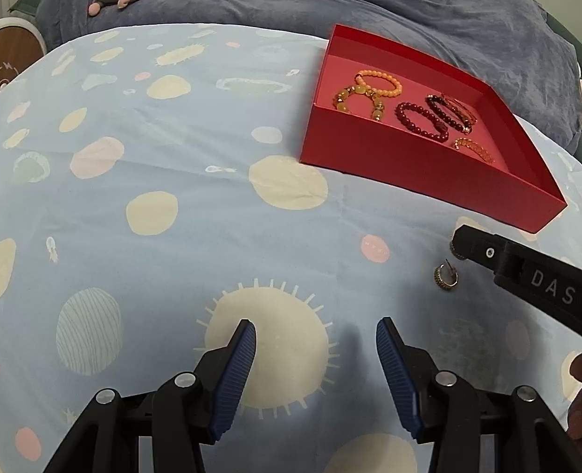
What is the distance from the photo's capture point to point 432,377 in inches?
2.78

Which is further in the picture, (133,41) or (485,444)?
(133,41)

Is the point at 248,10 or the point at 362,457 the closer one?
the point at 362,457

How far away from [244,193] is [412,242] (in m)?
0.113

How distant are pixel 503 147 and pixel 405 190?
20.2 cm

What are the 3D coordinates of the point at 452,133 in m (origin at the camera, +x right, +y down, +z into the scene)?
(0.180, -0.119, 0.273)

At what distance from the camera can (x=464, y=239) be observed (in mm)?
149

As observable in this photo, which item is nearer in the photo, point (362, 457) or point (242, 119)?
point (362, 457)

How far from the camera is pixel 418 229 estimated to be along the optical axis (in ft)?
0.602

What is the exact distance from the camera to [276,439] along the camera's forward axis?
4.18 inches

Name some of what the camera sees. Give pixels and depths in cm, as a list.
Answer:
- planet-print sheet [128,179]: 17.1 cm

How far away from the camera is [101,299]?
0.127 meters

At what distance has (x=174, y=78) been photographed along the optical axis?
0.817 feet

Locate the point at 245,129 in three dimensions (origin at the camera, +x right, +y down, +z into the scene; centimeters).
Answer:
(-3.7, -8.3, 21.2)

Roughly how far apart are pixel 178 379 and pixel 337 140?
0.161 metres

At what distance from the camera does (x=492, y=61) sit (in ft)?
2.488

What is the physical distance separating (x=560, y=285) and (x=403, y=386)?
0.209 ft

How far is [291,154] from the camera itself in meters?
0.204
